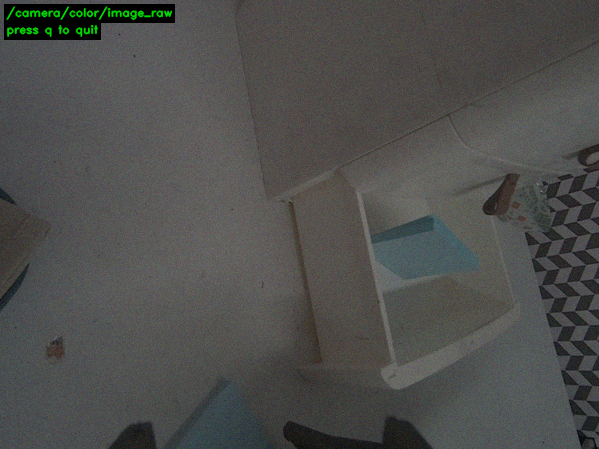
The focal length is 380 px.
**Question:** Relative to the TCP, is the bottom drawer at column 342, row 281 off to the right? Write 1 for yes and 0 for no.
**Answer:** 1

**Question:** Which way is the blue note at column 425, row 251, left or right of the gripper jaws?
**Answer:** I'd say right.

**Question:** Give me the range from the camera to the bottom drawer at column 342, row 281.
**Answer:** It's roughly 0.28 m from the lens.

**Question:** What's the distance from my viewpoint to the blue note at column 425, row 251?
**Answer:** I'd say 0.34 m.

